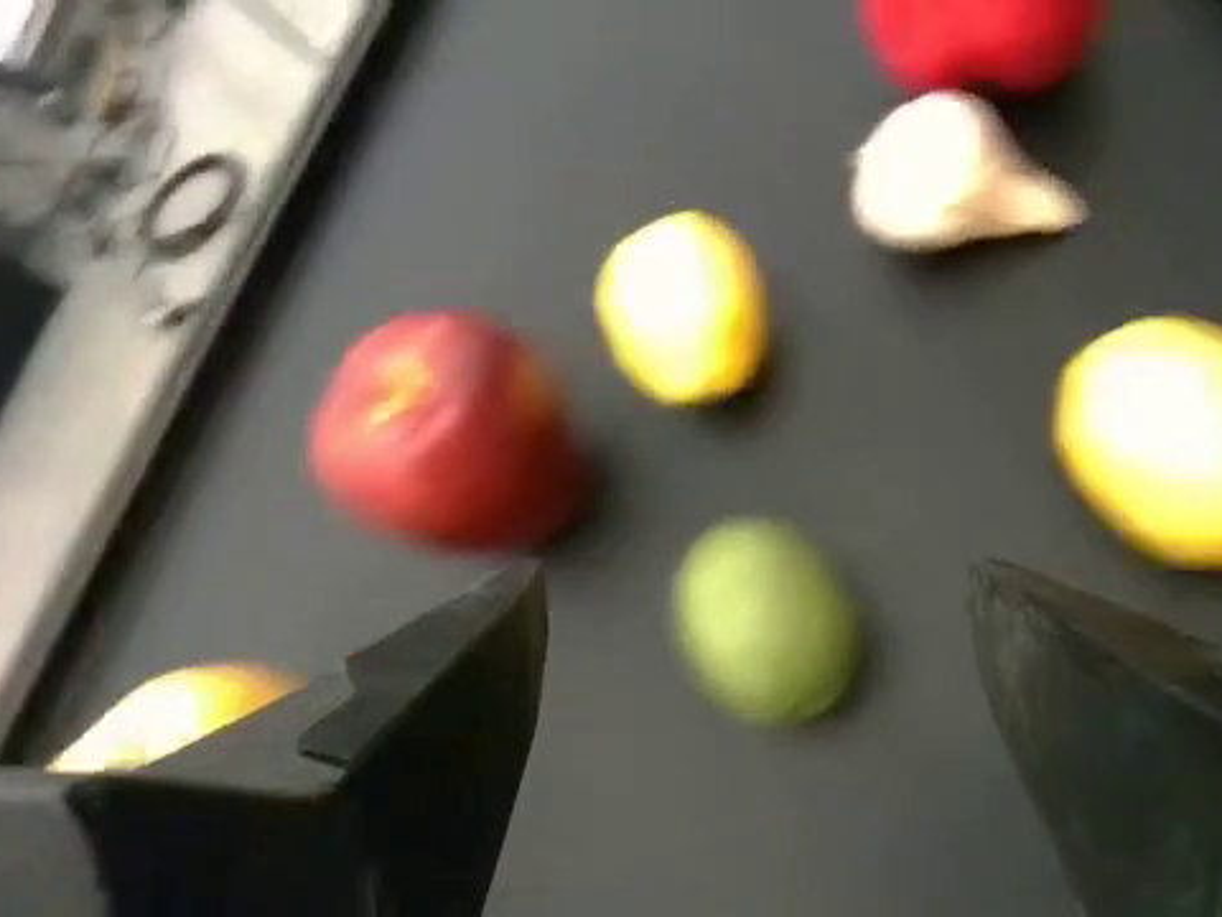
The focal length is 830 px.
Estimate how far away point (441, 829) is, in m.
0.073
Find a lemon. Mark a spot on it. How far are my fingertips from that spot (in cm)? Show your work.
Where the fingertips would meet: pixel (757, 611), depth ≈ 11.0 cm
Lemon: pixel (686, 304), depth ≈ 26.2 cm
Forward = object depth - fingertip depth = 26.2 - 11.0 = 15.2 cm
Right of the fingertips ≈ -0.9 cm
Down from the fingertips ≈ -7.1 cm
Total distance = √(forward² + right² + down²) = √(15.2² + (-0.9)² + (-7.1)²) = 16.8 cm
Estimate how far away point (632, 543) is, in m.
0.289
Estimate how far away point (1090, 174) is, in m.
0.269
